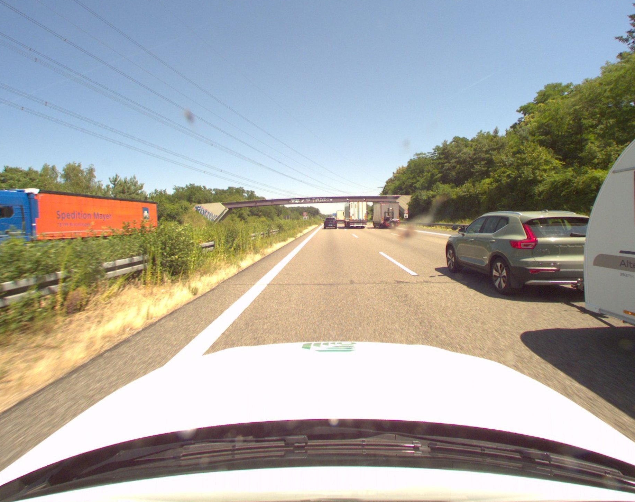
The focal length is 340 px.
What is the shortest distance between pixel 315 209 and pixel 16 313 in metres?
59.2

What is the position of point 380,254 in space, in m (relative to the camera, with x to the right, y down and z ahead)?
(2.63, 0.11, 13.83)

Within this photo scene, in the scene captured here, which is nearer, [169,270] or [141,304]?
[141,304]

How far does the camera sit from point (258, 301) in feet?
21.1

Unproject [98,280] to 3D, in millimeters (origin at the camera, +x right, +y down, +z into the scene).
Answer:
(-3752, 480, 5964)

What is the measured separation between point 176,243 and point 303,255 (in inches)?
255

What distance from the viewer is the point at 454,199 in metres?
47.6

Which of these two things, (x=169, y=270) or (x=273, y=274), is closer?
(x=169, y=270)

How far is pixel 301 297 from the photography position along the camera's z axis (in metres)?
6.61

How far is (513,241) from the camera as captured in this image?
6.12 meters

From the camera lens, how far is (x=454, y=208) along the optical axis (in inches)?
1865

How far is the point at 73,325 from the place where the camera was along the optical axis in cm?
486

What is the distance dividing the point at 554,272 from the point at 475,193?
39716 millimetres

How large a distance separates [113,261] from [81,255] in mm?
759

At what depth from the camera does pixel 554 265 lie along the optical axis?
5031 mm

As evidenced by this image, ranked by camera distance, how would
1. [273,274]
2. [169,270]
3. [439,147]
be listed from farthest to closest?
[439,147] → [273,274] → [169,270]

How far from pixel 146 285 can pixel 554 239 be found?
7245 millimetres

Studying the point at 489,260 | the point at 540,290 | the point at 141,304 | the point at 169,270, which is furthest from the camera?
the point at 169,270

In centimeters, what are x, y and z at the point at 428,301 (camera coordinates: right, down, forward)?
(200, 88, 611)

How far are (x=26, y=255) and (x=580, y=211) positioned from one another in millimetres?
8250

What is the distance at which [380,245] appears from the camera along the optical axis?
1777 centimetres

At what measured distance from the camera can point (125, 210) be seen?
27407 millimetres

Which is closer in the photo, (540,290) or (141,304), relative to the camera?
(540,290)
